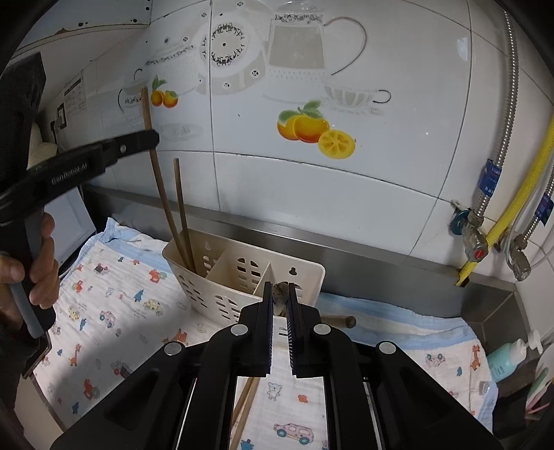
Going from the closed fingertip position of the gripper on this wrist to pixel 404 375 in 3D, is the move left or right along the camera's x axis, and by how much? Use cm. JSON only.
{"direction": "right", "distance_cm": 4.4}

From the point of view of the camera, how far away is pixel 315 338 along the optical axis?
0.252ft

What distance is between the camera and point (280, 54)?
0.599 ft

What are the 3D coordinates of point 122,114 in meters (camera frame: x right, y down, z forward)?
(-0.304, -0.240, 0.288)

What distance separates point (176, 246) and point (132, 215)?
0.894 feet

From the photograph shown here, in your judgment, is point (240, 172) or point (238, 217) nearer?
point (240, 172)

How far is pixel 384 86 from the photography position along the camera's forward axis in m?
0.171

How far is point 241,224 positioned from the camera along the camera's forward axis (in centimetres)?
34.2

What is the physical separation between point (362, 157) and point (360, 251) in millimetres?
139

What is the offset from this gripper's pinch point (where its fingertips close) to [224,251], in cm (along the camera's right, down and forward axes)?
(-7.0, -1.5, 15.0)

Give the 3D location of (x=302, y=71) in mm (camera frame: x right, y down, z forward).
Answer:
(30, -189, 190)

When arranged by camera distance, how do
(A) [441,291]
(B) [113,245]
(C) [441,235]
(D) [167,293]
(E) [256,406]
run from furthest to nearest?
(B) [113,245] → (D) [167,293] → (A) [441,291] → (C) [441,235] → (E) [256,406]

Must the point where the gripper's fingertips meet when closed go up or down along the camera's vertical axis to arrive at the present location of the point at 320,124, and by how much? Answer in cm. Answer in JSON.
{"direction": "up", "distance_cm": 17.0}

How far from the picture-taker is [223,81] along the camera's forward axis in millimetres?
221

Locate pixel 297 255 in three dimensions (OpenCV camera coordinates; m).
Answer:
(0.034, 0.031, 0.333)

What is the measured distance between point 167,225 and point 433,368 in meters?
0.579

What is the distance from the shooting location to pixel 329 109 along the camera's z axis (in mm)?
212

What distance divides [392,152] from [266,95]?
0.558 feet

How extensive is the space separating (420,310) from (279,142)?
0.388 meters

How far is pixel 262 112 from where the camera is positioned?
0.238 meters

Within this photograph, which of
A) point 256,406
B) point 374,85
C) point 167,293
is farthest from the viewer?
point 167,293

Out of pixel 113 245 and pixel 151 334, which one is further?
pixel 113 245

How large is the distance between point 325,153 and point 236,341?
24.0 cm

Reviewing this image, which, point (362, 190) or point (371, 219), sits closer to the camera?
point (362, 190)

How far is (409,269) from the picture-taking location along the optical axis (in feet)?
0.933

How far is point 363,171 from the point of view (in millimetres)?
247

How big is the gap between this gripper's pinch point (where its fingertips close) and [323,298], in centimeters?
25.2
